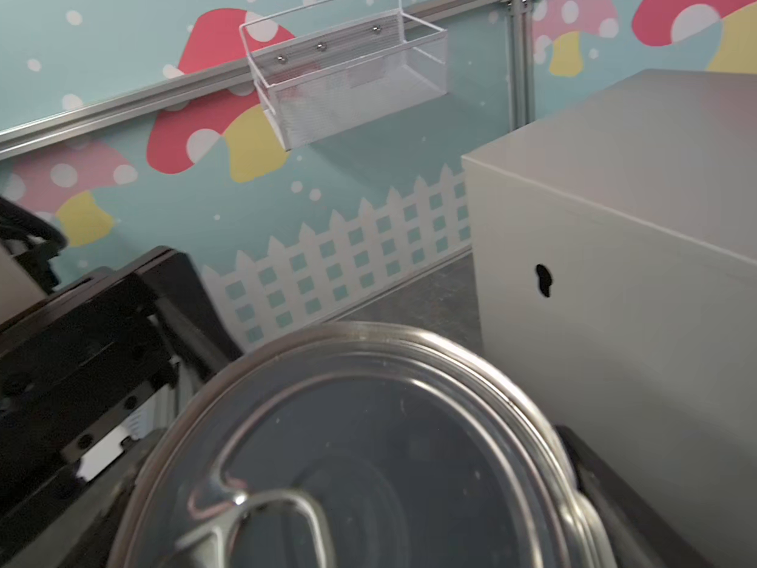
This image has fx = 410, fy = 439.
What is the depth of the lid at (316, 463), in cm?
7.8
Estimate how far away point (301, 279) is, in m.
0.776
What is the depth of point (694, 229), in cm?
18.0
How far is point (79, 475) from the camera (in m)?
0.158
